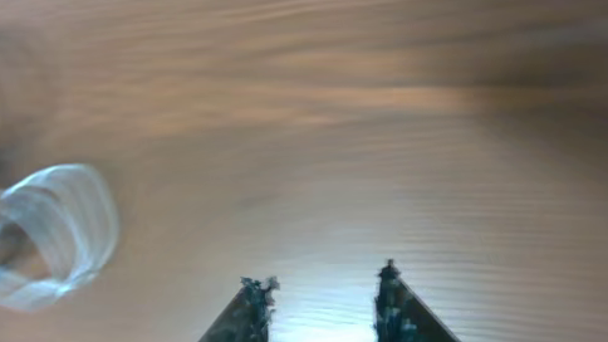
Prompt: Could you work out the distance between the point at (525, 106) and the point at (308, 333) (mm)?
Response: 192 mm.

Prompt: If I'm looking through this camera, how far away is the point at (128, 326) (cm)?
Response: 31 cm.

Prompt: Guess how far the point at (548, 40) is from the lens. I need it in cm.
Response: 23 cm.

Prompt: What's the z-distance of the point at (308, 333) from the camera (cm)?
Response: 26 cm.

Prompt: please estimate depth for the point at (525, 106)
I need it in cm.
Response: 23 cm.

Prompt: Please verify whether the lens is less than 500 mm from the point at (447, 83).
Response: Yes.

